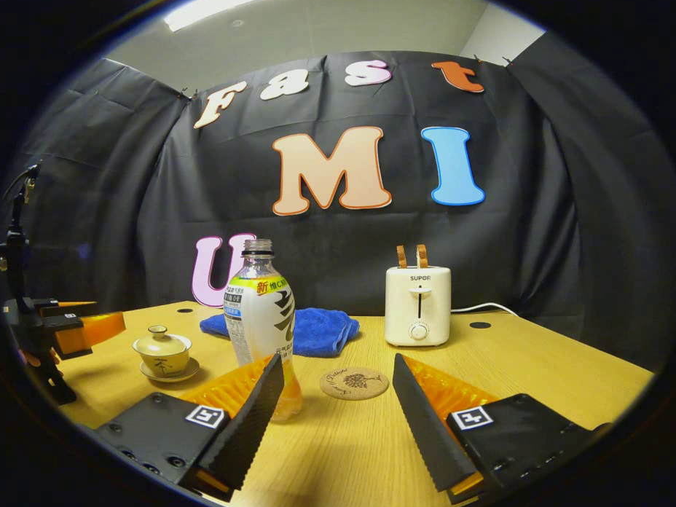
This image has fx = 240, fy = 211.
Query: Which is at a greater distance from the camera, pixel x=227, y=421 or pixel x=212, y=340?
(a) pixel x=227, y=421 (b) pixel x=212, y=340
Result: b
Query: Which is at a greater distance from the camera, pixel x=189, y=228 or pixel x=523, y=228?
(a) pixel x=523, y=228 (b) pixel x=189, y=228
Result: b
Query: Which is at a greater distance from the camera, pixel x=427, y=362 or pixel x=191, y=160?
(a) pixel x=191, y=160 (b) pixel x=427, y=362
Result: a
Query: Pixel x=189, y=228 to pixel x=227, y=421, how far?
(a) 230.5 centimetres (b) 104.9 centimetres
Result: b
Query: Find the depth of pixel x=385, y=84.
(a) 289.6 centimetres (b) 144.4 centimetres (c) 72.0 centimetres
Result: c
